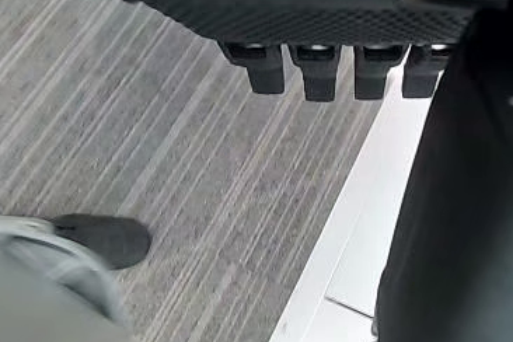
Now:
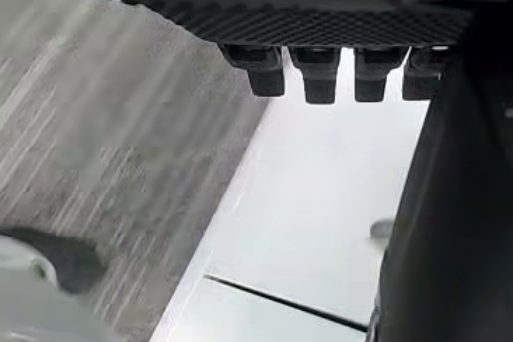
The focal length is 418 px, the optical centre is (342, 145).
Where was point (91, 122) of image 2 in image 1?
[228, 155]
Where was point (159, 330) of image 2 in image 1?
[278, 337]
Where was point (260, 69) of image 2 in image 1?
on the gripper
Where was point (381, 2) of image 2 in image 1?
on the gripper
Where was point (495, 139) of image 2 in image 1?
on the gripper
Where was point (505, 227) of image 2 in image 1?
on the gripper
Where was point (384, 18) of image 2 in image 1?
on the gripper
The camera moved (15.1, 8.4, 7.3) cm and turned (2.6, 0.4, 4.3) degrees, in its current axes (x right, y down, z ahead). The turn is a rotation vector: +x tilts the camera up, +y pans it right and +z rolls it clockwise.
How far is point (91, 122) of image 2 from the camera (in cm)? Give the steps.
Match in image 1: (228, 155)
Lens distortion: small
Without the rotation = (228, 155) rotated by (-2.6, -0.4, -4.3) degrees = (226, 183)
Shift in x = 226 − 91 = 135 px
Pixels from centre = 226 − 342 = -116 px
Depth = (focal length × move right − pixels from centre × move ahead) / shift = (418 × 15.1 − (-116) × 7.3) / 135 = (6311.8 − (-846.8)) / 135 = 7158.6 / 135 = 53.0 cm
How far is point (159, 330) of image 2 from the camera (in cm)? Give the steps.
Match in image 1: (278, 337)
Lens distortion: small
Without the rotation = (278, 337) rotated by (-2.6, -0.4, -4.3) degrees = (289, 365)
Shift in x = 289 − 159 = 130 px
Pixels from centre = 289 − 342 = -53 px
Depth = (focal length × move right − pixels from centre × move ahead) / shift = (418 × 15.1 − (-53) × 7.3) / 130 = (6311.8 − (-386.9)) / 130 = 6698.7 / 130 = 51.5 cm
